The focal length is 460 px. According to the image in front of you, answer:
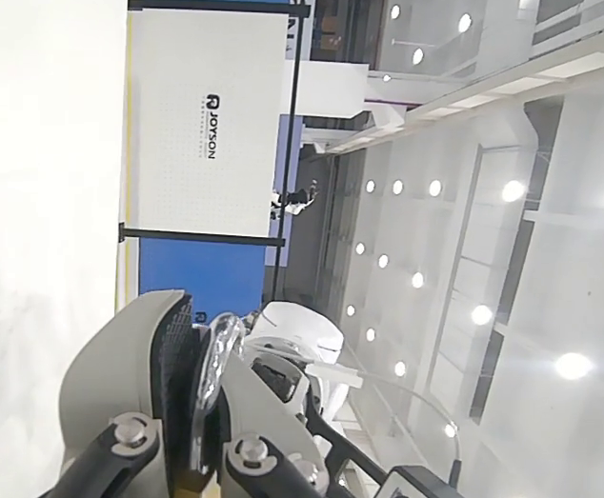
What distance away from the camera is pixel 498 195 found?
9315 millimetres

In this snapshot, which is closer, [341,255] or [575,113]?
[575,113]

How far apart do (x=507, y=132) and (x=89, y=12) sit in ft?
32.52

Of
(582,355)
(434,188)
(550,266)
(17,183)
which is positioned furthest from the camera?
(434,188)

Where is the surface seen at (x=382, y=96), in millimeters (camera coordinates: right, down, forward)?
(1566, -3040, 10474)

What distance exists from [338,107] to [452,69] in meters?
2.16

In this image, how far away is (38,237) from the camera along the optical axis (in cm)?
38.8

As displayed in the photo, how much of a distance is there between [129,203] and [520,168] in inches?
304.94

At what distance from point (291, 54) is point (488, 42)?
7.42 metres

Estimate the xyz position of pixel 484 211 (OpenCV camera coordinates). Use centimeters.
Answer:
(331.2, -62.8, 947.7)

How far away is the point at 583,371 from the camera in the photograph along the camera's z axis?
7.20 meters

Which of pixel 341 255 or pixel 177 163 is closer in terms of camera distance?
pixel 177 163

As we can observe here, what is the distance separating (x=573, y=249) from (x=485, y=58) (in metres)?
3.78

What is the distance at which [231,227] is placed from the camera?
3.37 m

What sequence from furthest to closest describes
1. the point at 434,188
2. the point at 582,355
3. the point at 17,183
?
the point at 434,188
the point at 582,355
the point at 17,183

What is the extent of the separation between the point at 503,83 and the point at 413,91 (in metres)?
1.99

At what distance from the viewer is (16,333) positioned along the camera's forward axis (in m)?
0.34

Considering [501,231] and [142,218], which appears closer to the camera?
[142,218]

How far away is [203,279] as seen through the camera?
11.264ft

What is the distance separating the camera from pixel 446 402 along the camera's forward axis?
28.717ft

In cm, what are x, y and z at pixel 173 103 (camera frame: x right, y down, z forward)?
(-86.2, -98.4, 318.5)

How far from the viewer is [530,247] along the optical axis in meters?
8.65

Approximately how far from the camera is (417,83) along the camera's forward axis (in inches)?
407.40
